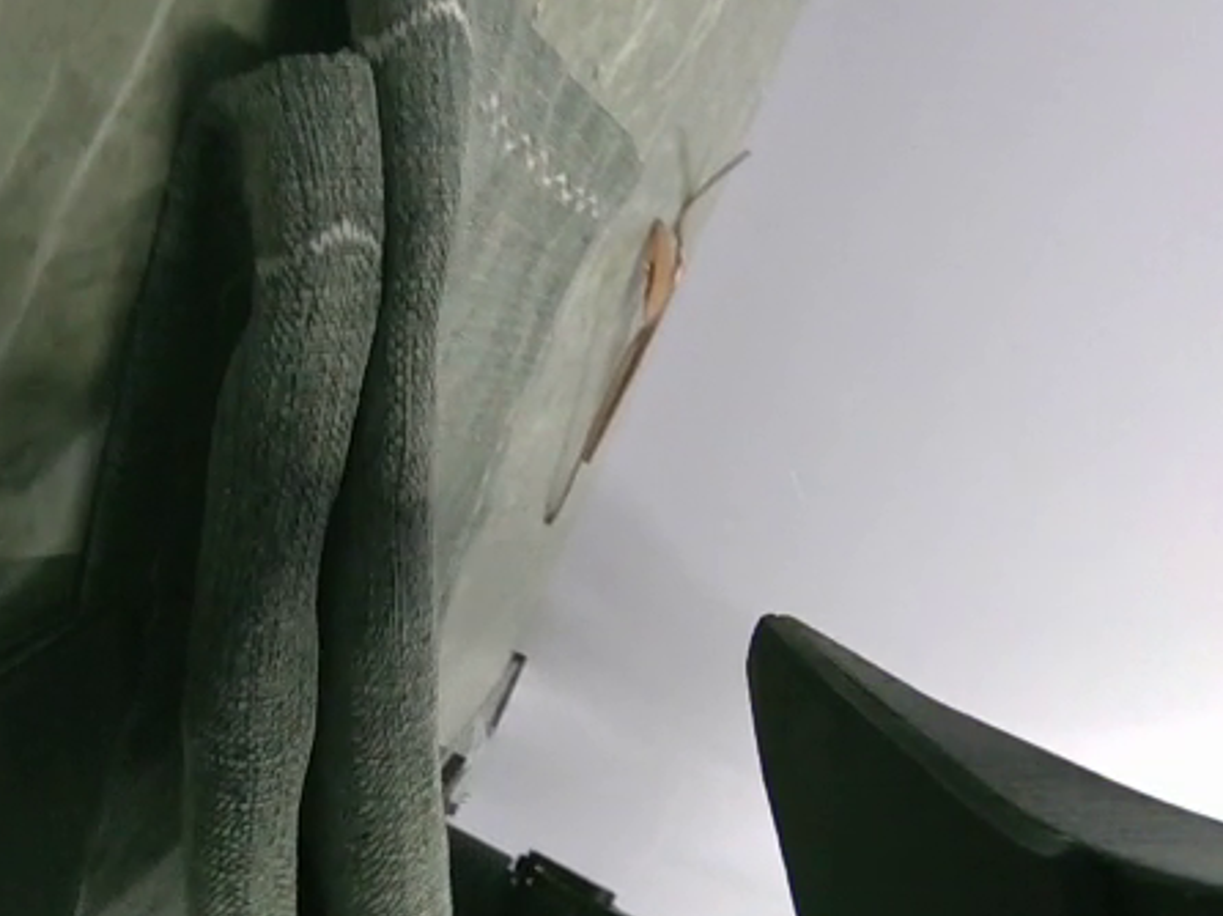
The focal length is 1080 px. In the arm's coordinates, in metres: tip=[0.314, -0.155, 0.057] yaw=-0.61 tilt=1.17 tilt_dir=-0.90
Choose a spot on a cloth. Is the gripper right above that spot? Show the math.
Cloth: at (412, 182)
Spot straight below the gripper: (153, 504)
Error right in the picture: about 0.034 m
Error up in the picture: about 0.046 m
Picture right, in the arm's axes = (cos(yaw), sin(yaw)) = (cos(-0.61), sin(-0.61)) = (0.820, -0.573)
Picture up, in the arm's axes = (-sin(yaw), cos(yaw)) = (0.573, 0.820)
Move = error right * picture right + error up * picture up = 0.034 * (0.820, -0.573) + 0.046 * (0.573, 0.820) = (0.054, 0.018) m
Target = tip + move = (0.314, -0.155) + (0.054, 0.018) = (0.368, -0.137) m
Length of the move = sqrt(0.054^2 + 0.018^2) = 0.057 m
Lined up (within 0.02 m)? 0.057 >= 0.02, so no
